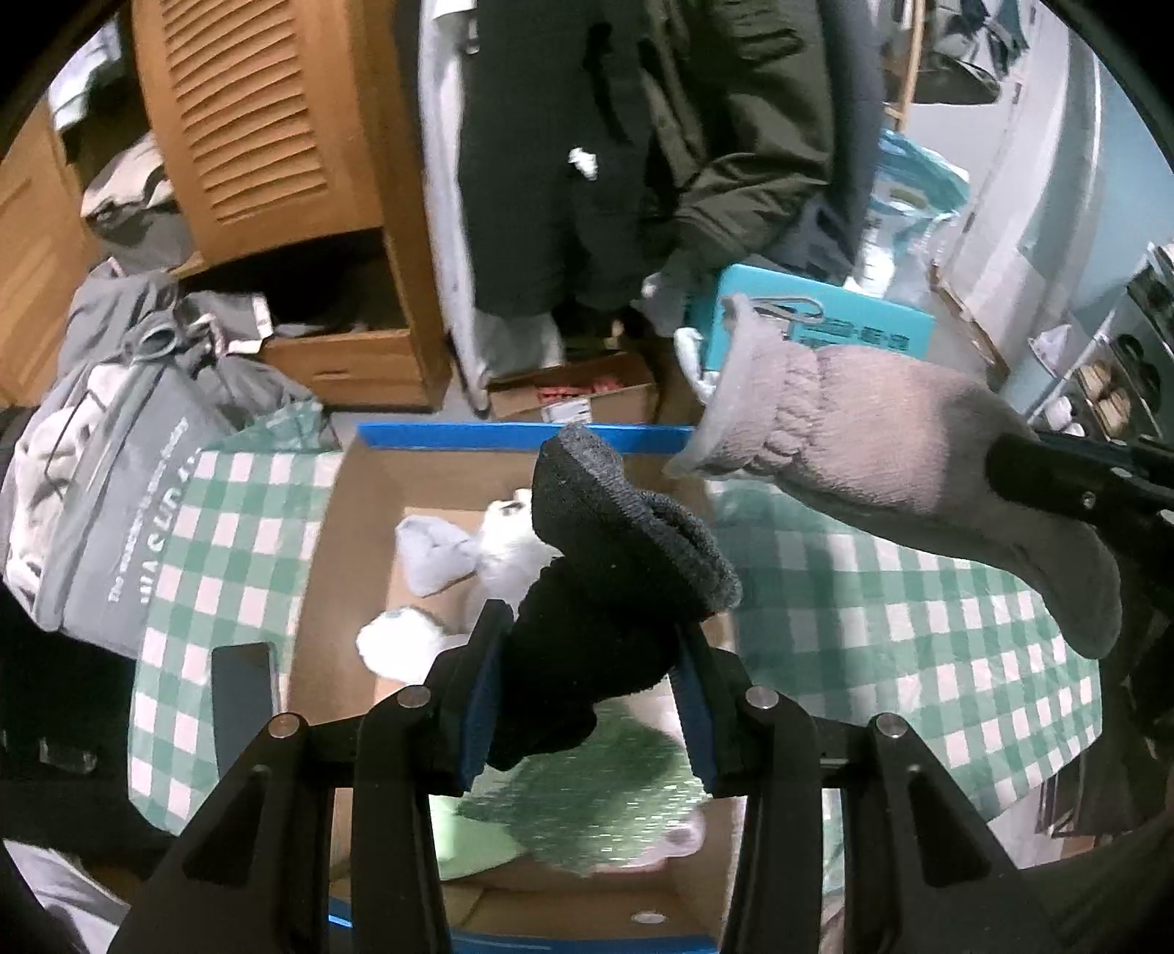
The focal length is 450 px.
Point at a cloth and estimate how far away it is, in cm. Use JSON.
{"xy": [438, 555], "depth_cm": 29.6}
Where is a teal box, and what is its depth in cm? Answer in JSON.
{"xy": [821, 312], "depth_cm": 45.7}
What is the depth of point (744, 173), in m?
0.38
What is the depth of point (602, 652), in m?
0.09
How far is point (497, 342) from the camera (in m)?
0.70
